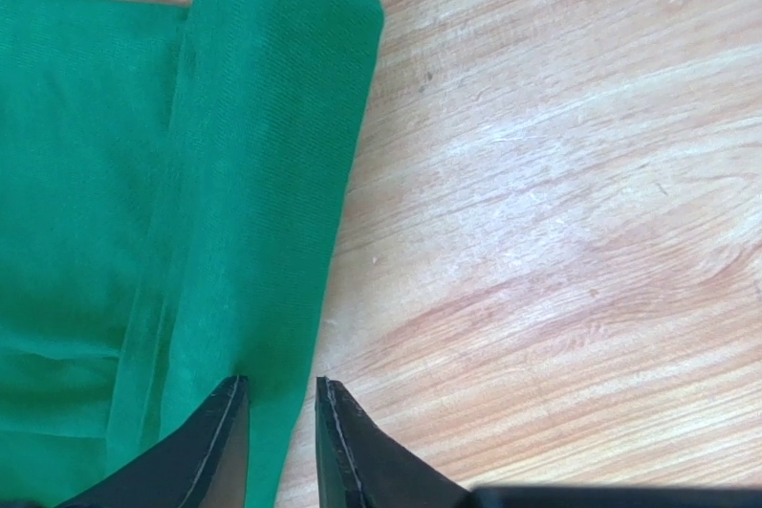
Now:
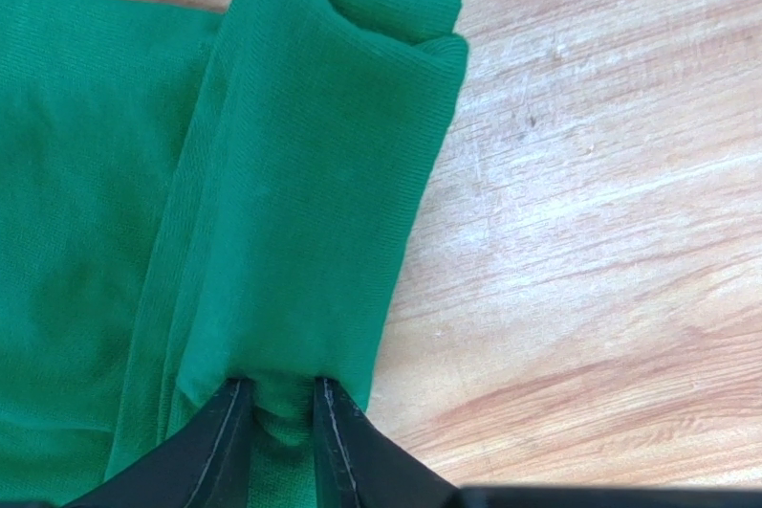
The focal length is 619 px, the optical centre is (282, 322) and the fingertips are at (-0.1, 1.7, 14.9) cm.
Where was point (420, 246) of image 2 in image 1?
[352, 186]
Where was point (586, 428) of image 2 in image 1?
[510, 340]
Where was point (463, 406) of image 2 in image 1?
[403, 326]
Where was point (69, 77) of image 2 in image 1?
[77, 60]
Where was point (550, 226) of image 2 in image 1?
[454, 162]
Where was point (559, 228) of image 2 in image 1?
[462, 163]
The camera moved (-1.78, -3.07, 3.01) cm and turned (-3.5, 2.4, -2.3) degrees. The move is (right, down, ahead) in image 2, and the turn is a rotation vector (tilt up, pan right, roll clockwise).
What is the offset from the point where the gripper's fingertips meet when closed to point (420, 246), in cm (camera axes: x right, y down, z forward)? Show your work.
Same point in image 1: (352, 186)
Lens distortion: small
Without the rotation = (352, 186) rotated by (3.5, -2.4, 2.3) degrees = (333, 149)
Shift in y = 149 − 246 = -97 px
Pixels from centre = 149 − 322 = -173 px
Depth = (focal length × move down − pixels from centre × move ahead) / shift = (619 × (-3.07) − (-173) × 3.01) / (-97) = (-1900.33 − (-520.73)) / (-97) = -1379.6 / (-97) = 14.2 cm
Right of the camera = (x − centre x) × depth / focal length = (420 − 282) × 14.2 / 619 = 3.2 cm
Down from the camera = (y − centre y) × depth / focal length = (246 − 322) × 14.2 / 619 = -1.7 cm
From the fingertips = (right, down, depth) − fingertips = (3.2, -1.7, 14.2) − (-0.1, 1.7, 14.9) = (3.3, -3.4, -0.7) cm
If I closed now, would that point be between the fingertips? no
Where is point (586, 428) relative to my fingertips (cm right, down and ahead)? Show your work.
Same point in image 1: (510, 340)
Lens distortion: small
Without the rotation = (510, 340) rotated by (3.5, -2.4, 2.3) degrees = (481, 311)
Shift in y = 311 − 428 = -117 px
Pixels from centre = 311 − 322 = -11 px
Depth = (focal length × move down − pixels from centre × move ahead) / shift = (619 × (-3.07) − (-11) × 3.01) / (-117) = (-1900.33 − (-33.11)) / (-117) = -1867.22 / (-117) = 16.0 cm
Right of the camera = (x − centre x) × depth / focal length = (586 − 282) × 16.0 / 619 = 7.9 cm
Down from the camera = (y − centre y) × depth / focal length = (428 − 322) × 16.0 / 619 = 2.7 cm
From the fingertips = (right, down, depth) − fingertips = (7.9, 2.7, 16.0) − (-0.1, 1.7, 14.9) = (8.0, 1.0, 1.1) cm
If I closed now, would that point be between the fingertips? no
